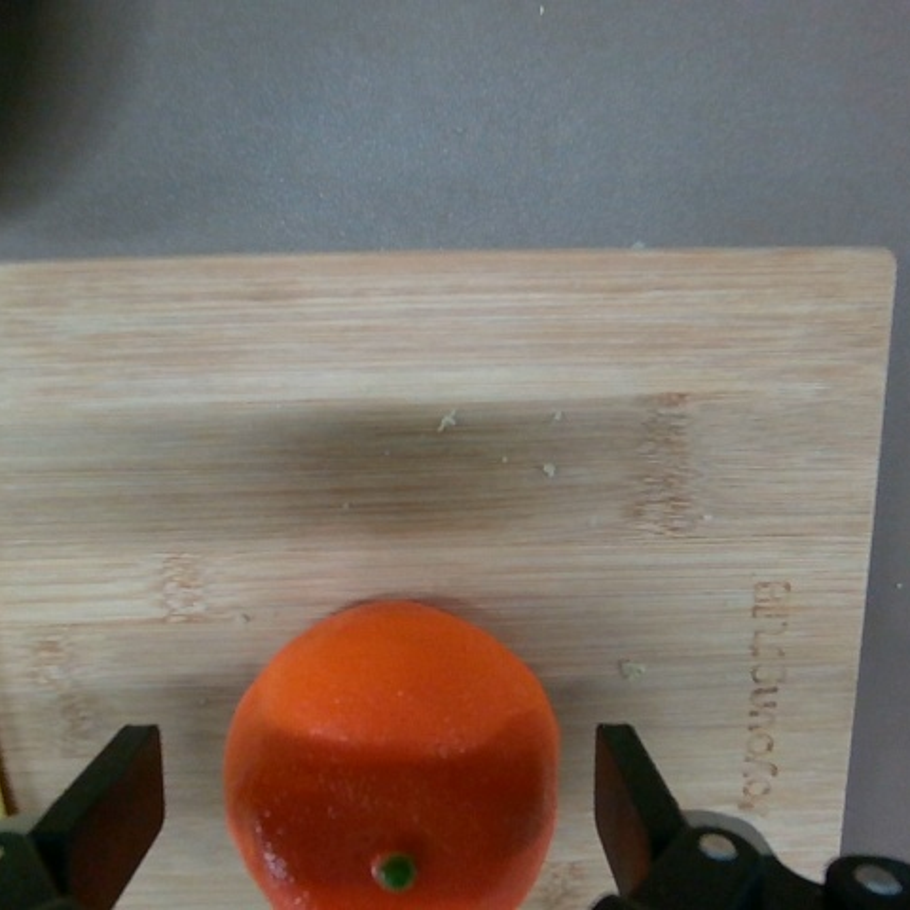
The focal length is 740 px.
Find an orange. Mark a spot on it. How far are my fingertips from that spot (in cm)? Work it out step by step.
Where the fingertips would meet: at (380, 740), depth ≈ 16.4 cm
Orange: at (393, 751), depth ≈ 14.3 cm
Ahead = object depth − fingertip depth = 14.3 − 16.4 = -2.1 cm
Right of the fingertips ≈ 0.4 cm
Down from the fingertips ≈ -0.6 cm
Distance = √(ahead² + right² + down²) = √((-2.1)² + 0.4² + (-0.6)²) = 2.2 cm
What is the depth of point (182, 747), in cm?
19.5
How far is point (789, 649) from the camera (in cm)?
19.5
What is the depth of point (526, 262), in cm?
17.5
